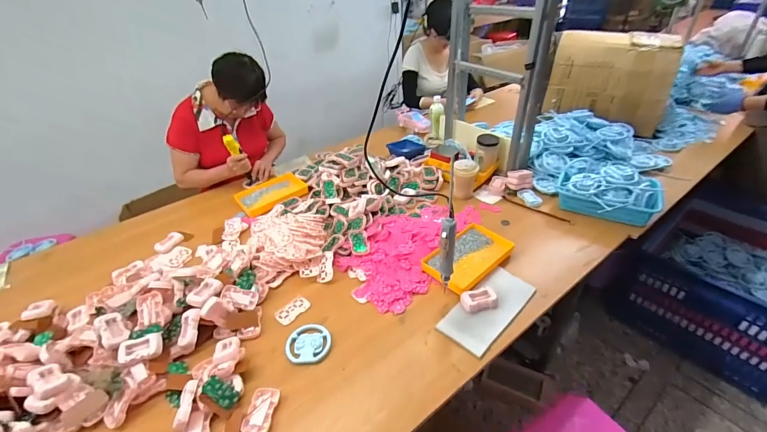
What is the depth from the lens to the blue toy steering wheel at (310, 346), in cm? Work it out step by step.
Opposite edges: (285, 344), (331, 344)
True span parallel to the image plane ≈ 11.1 cm
Apparent span = 331 - 285 = 46 px
Focal length ≈ 350 px
Distance from the camera = focal length * true span / apparent span = 350 * 11.1 / 46 = 84.5 cm
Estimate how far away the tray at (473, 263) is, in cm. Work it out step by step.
Opposite edges: (438, 281), (496, 233)
True span parallel to the image plane ≈ 21.6 cm
Apparent span = sqrt((496 - 438)^2 + (281 - 233)^2) = 75 px
Distance from the camera = focal length * true span / apparent span = 350 * 21.6 / 75 = 100.8 cm
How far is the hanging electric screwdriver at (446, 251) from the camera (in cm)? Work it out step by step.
Opposite edges: (450, 216), (444, 286)
True span parallel to the image plane ≈ 16.2 cm
Apparent span = sqrt((450 - 444)^2 + (286 - 216)^2) = 70 px
Distance from the camera = focal length * true span / apparent span = 350 * 16.2 / 70 = 81.0 cm
